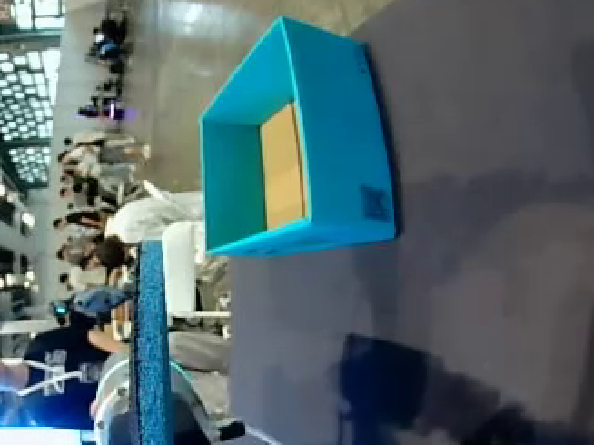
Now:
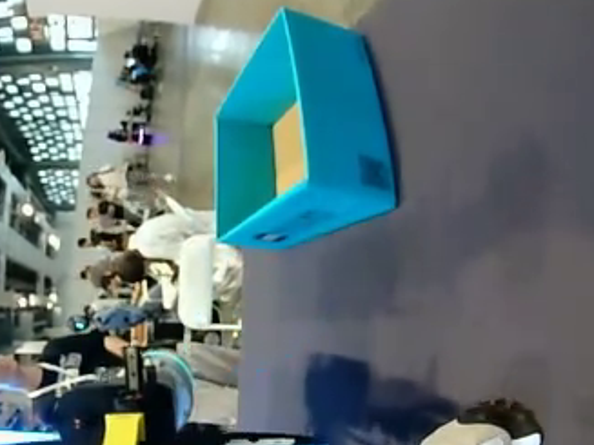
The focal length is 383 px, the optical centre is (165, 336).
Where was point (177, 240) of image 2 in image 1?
[156, 225]
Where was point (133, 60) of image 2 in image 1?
[102, 36]
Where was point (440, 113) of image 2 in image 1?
[448, 147]
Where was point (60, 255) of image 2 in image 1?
[35, 232]
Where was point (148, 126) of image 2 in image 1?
[118, 100]
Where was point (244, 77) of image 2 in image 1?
[234, 82]
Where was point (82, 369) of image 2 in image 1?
[68, 366]
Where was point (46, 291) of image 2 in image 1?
[22, 270]
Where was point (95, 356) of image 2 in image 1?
[79, 352]
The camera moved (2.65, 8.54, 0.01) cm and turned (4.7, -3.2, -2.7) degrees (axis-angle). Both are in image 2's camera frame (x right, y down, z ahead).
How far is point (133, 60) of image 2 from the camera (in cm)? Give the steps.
Match in image 1: (102, 36)
Lens distortion: too large to triangulate
Depth ≈ 588.0 cm
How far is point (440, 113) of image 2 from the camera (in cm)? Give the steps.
Match in image 1: (448, 147)
Lens distortion: too large to triangulate
Depth ≈ 29.9 cm
